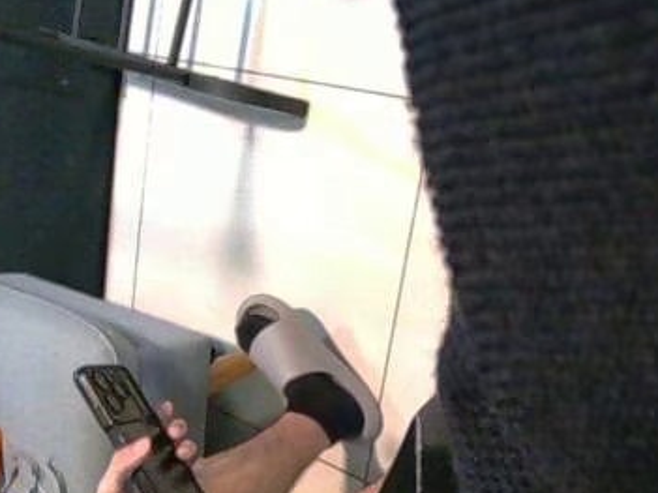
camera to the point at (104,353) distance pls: Maybe 94.7 cm.
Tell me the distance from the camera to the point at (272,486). Depth: 87.2 cm.
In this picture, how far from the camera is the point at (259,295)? About 113.4 cm.
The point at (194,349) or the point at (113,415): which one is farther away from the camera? The point at (194,349), by depth.
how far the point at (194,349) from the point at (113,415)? Around 37.7 cm.
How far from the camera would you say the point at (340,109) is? That's 108.6 cm.
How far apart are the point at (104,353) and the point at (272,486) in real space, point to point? About 26.0 cm apart.
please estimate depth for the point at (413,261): Somewhere near 102.8 cm.
